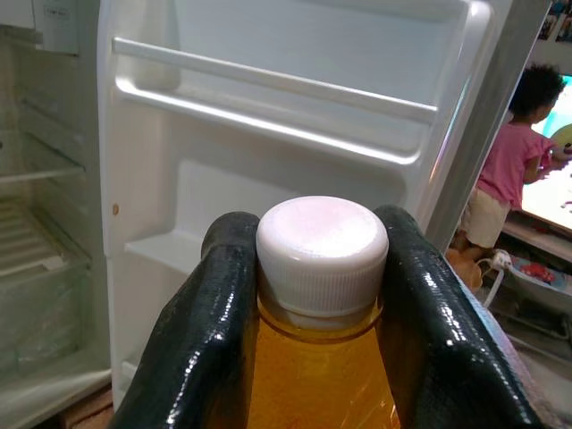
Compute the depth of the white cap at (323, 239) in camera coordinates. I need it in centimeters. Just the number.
7
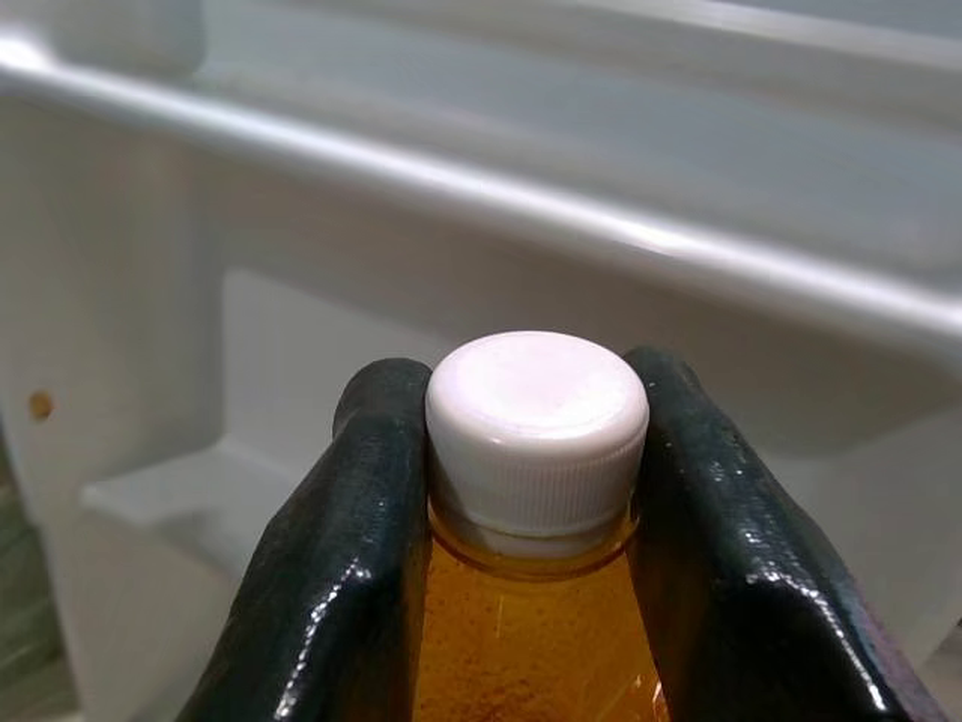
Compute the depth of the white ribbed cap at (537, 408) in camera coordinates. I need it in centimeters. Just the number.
7
